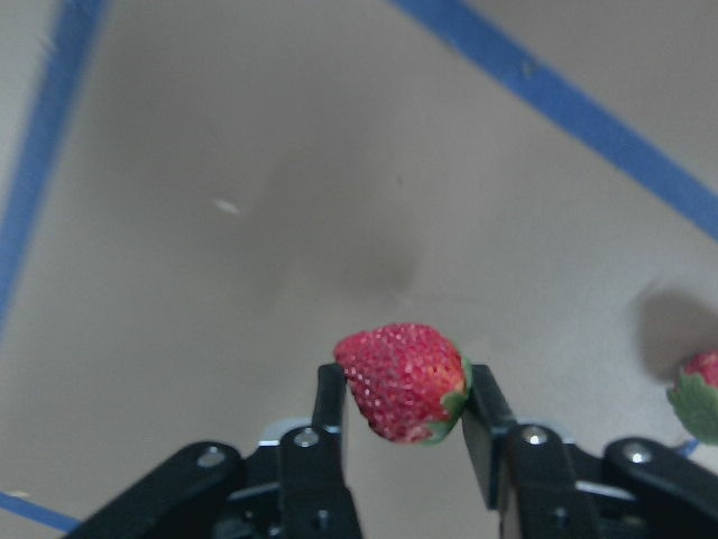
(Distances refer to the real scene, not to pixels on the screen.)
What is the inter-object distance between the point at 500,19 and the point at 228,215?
4.54 inches

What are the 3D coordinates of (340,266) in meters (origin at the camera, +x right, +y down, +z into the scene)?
(-0.011, -0.001, 0.202)

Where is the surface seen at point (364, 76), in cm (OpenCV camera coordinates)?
(-0.1, -6.4, 17.6)

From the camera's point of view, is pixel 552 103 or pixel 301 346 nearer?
pixel 552 103

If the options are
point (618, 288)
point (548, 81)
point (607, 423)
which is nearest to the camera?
point (548, 81)

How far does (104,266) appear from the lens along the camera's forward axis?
20.4cm

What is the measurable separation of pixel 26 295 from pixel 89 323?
26 millimetres

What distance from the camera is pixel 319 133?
0.604 feet

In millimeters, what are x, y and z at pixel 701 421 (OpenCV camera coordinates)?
(135, 62, 212)

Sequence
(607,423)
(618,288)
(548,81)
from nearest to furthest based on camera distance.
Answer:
(548,81) < (618,288) < (607,423)

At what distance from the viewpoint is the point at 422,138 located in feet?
0.599

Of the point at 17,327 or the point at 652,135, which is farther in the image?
the point at 17,327

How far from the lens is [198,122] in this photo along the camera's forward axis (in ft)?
0.606

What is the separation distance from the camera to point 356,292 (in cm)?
20.6

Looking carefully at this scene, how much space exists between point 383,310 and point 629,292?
3.70 inches

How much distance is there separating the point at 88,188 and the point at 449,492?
0.199 m

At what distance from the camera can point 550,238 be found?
193 millimetres

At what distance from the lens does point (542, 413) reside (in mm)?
221

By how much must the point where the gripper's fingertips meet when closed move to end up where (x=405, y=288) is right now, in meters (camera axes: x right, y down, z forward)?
(0.003, -0.031, 0.044)

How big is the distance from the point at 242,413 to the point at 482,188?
14.0cm

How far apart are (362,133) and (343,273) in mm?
53

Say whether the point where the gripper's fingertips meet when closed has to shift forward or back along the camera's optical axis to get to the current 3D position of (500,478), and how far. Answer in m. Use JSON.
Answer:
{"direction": "back", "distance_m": 0.046}

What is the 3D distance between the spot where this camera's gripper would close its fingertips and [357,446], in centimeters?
8.7

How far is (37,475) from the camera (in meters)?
0.247

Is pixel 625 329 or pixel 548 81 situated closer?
pixel 548 81

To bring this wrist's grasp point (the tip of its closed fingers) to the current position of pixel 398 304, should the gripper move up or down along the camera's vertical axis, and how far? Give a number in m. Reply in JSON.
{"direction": "up", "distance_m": 0.024}

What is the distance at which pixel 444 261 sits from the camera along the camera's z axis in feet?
0.651
